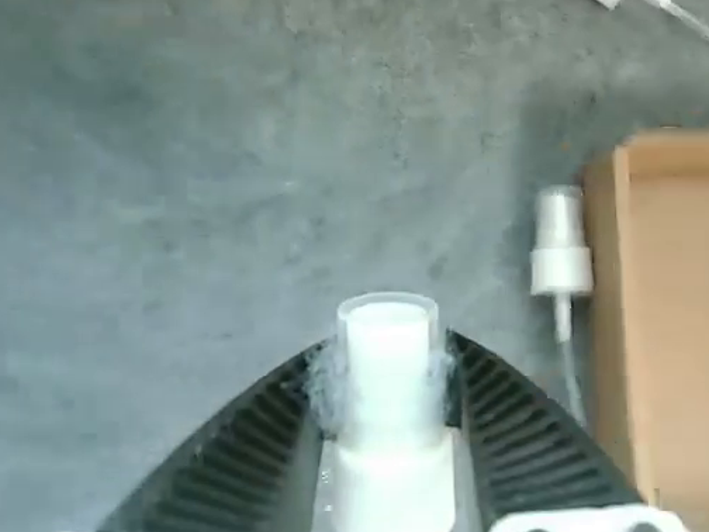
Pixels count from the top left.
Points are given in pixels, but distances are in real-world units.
What's the length of the vector from the spot at pixel 583,163 to the spot at pixel 418,190?
I'd say 66 mm.
Checking: how far is the spot at pixel 238,235 from my camera right now?
I'd say 251 mm.
How far back from the lens is the spot at pixel 194,30?
It's about 253 mm away.
Depth of the spot at pixel 583,163 from the viewer?
I'd say 246 mm.
Please determine whether the spot at pixel 145,353 is closer to the camera than the spot at pixel 518,501.
No
The spot at pixel 418,190 is how far from the camera?
Around 249 mm.
